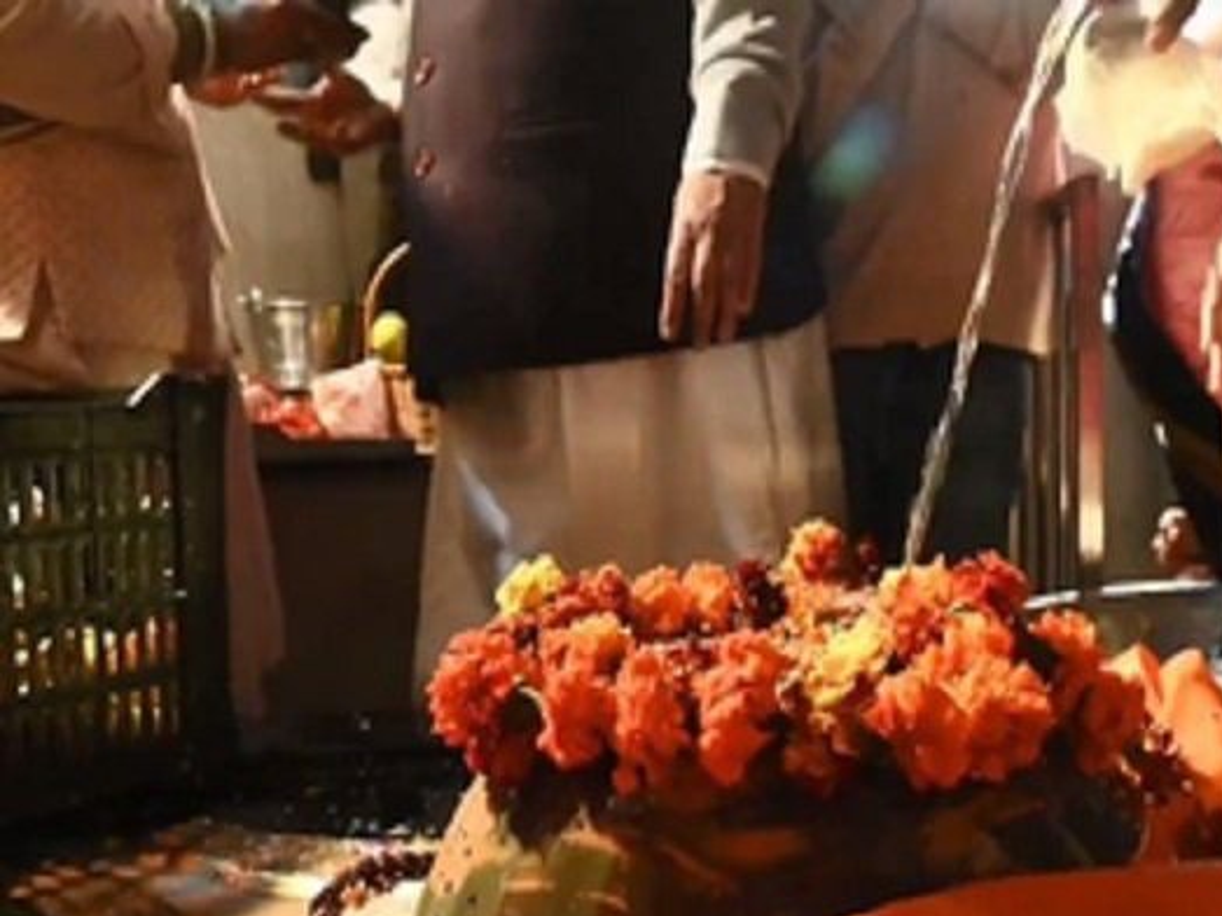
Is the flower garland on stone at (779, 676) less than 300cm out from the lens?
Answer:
yes
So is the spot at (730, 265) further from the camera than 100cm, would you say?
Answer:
yes
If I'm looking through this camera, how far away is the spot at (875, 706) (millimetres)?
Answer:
1935mm
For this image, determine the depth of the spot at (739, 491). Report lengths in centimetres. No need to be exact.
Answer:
329cm
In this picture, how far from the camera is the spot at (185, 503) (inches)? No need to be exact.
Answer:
112in
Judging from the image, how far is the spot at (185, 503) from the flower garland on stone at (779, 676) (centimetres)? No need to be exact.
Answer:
103cm
